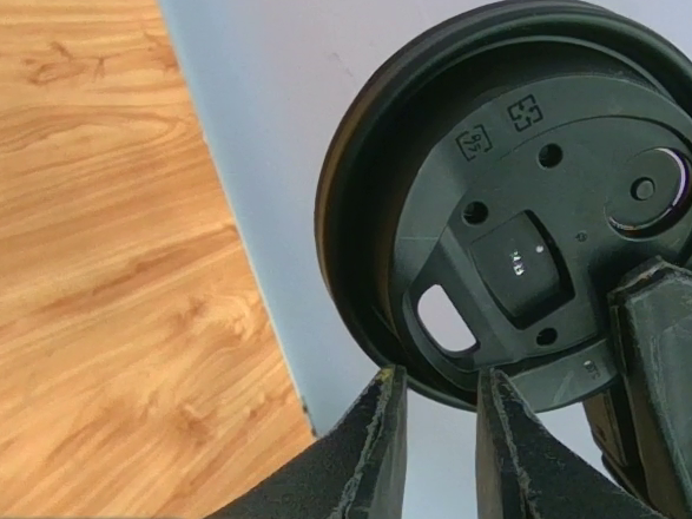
Operator: How far off is pixel x=215, y=416 from whoever took this picture? Roughly is fine.
Robot: About 711 mm
Operator: Is it pixel x=113, y=83 or pixel x=644, y=348 that's farther from the camera?
Robot: Pixel x=113, y=83
Operator: Does pixel x=538, y=503 lie beyond 160 mm of the camera? Yes or no?
Robot: No
Operator: Camera-to-pixel x=198, y=79 range? Roughly is fine.
Robot: About 817 mm
Operator: Find the distance between pixel x=55, y=247 and pixel x=113, y=83. Roughly is fine.
Robot: About 168 mm
